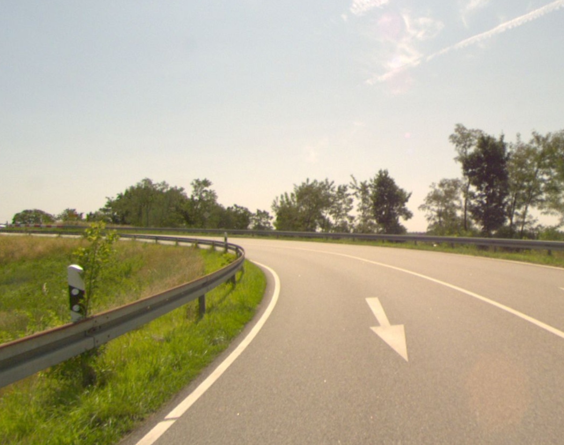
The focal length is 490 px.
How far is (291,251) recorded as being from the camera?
28711mm

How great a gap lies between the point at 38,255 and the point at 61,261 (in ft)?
16.4

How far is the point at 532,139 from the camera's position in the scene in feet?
79.9

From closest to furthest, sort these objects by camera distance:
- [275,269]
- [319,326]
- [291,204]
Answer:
1. [319,326]
2. [275,269]
3. [291,204]

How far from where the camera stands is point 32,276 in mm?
40122

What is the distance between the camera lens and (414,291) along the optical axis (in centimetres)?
1130

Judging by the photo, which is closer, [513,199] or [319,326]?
[319,326]

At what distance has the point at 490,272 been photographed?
45.6ft

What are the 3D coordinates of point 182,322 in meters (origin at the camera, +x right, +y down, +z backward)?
(-1.56, 1.73, -9.27)

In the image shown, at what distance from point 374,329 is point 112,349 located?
12.0 feet

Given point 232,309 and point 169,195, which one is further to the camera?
point 169,195

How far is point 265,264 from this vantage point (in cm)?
2209

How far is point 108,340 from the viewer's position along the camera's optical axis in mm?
5903

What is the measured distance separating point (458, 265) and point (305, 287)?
6.23 metres

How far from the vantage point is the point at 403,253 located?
23976 mm

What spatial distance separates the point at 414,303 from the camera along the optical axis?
963 centimetres

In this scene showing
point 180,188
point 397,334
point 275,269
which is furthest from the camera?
point 180,188

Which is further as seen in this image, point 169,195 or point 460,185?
point 169,195

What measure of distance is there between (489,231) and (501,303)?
18100 mm

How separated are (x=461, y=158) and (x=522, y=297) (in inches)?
932

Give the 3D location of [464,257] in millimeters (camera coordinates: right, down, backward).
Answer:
(7804, 1525, -19683)

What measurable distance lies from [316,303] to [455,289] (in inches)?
130

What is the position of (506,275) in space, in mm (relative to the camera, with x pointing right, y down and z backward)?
(6527, 1550, -13059)
